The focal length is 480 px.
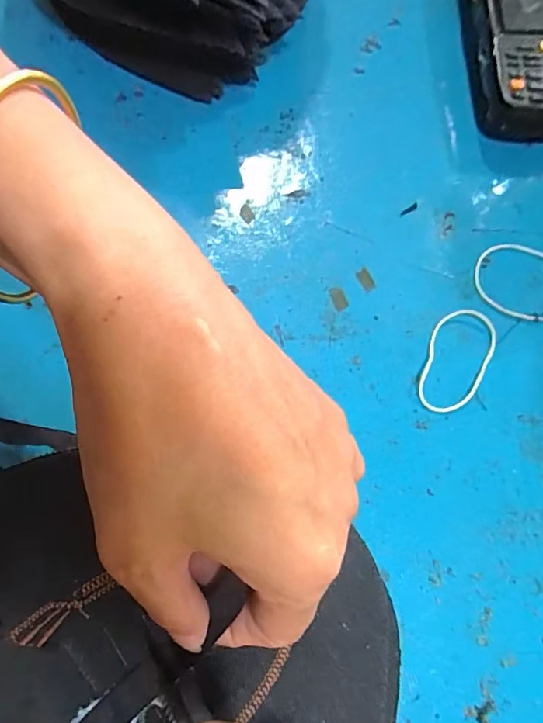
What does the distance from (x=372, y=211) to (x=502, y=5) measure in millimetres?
156

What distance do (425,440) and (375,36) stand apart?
0.281 m

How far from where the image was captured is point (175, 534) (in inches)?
4.45

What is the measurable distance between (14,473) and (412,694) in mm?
217

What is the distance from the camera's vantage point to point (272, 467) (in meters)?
0.115

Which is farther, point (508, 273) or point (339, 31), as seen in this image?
point (339, 31)

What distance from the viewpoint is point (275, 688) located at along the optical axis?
15.7 centimetres

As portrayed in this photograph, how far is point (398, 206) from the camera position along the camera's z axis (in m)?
0.339

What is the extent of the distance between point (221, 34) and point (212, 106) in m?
0.043

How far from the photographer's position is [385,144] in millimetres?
358

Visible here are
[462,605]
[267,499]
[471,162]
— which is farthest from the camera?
[471,162]

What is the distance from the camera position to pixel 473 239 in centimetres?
33.8

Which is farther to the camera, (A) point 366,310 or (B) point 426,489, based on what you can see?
(A) point 366,310

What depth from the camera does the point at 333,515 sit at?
0.417ft

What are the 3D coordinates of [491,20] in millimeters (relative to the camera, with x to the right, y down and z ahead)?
(132, -203, 380)

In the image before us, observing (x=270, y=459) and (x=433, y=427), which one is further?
(x=433, y=427)

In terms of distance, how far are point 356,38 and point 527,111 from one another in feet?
0.402

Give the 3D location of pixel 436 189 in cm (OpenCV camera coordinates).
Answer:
(9.9, -9.8, 35.0)

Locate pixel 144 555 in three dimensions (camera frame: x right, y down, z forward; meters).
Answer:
(-0.033, 0.051, 0.114)

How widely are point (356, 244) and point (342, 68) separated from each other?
134mm

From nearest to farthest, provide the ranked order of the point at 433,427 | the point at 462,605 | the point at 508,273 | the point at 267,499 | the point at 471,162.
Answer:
the point at 267,499, the point at 462,605, the point at 433,427, the point at 508,273, the point at 471,162

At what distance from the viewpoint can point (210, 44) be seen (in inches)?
12.69

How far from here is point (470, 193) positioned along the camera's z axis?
0.353 metres
